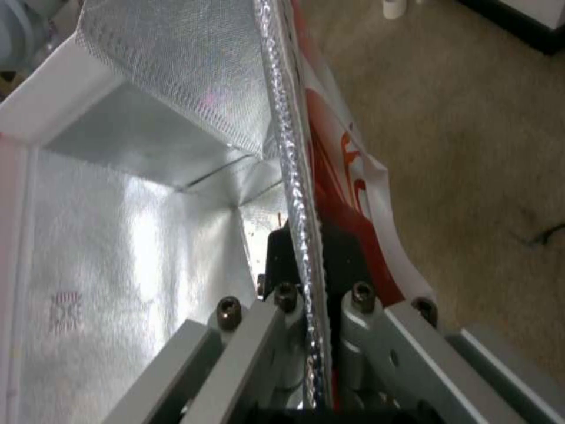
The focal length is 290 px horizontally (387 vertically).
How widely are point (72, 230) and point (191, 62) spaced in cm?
12.6

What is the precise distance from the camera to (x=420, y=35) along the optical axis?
3.179 ft

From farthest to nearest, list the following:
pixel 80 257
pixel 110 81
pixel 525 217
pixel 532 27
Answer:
pixel 532 27 > pixel 525 217 > pixel 80 257 > pixel 110 81

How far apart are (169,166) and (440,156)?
0.728 meters

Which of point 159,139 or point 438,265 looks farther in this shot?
point 438,265

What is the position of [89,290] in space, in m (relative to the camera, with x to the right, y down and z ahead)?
(-0.142, 0.043, 0.211)

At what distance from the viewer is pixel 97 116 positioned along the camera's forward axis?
18.3 cm

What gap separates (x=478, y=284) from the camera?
1.949 feet

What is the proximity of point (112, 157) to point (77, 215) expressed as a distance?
0.131 ft

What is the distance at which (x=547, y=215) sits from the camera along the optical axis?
0.612 metres

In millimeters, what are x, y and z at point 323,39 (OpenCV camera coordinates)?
(165, -515, 1135)

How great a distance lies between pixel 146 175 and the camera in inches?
9.64

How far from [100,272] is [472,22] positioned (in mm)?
1141

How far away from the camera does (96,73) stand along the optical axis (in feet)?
0.527

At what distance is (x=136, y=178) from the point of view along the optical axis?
0.243 m

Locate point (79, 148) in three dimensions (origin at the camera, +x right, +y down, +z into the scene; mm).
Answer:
(-143, -34, 201)

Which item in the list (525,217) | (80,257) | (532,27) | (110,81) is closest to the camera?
(110,81)

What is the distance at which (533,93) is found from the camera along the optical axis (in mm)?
742

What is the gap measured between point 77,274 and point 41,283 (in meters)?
0.020

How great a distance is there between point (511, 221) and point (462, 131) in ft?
0.744

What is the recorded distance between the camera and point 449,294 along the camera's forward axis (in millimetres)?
599

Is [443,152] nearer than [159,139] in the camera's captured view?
No
